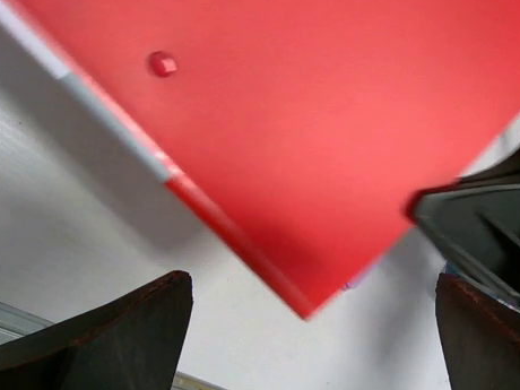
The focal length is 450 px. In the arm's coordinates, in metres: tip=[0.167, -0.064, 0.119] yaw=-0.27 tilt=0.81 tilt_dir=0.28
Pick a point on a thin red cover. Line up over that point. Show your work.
Thin red cover: pixel (339, 84)
Where the gripper would land: (260, 248)
Offset right in the image ≈ 0.041 m
Offset up in the image ≈ 0.056 m
Image right, in the arm's axes = (cos(yaw), sin(yaw)) = (cos(-0.27), sin(-0.27)) = (0.964, -0.267)
Image up, in the arm's axes = (-sin(yaw), cos(yaw)) = (0.267, 0.964)
Move = offset right · image right + offset up · image up = 0.041 · (0.964, -0.267) + 0.056 · (0.267, 0.964) = (0.054, 0.043) m
Target = tip + move = (0.167, -0.064) + (0.054, 0.043) = (0.221, -0.021) m
Length of the move = √(0.054² + 0.043²) = 0.069 m
Lined up already (within 0.02 m)? 0.069 ≥ 0.02, so no
